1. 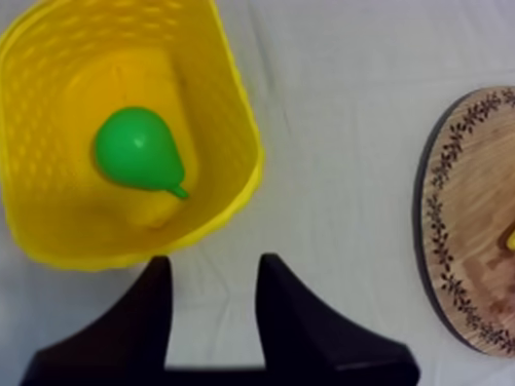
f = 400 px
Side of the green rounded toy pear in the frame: left.
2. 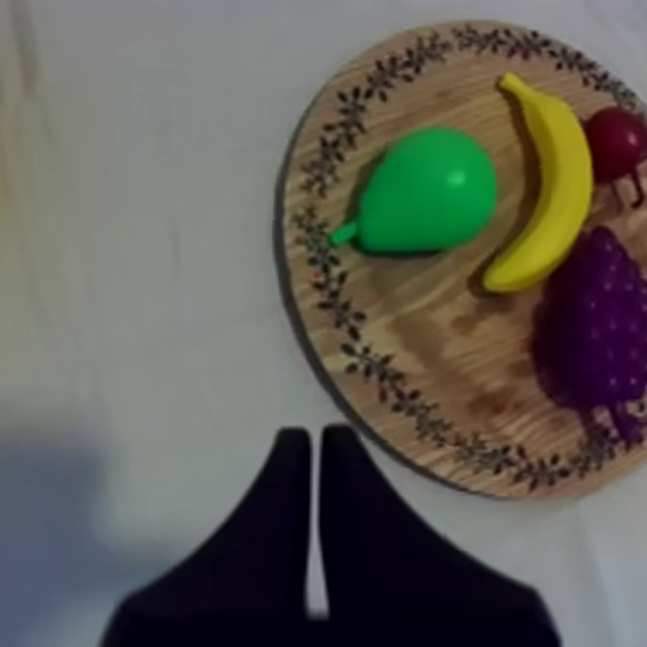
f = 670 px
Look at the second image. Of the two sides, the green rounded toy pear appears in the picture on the right.
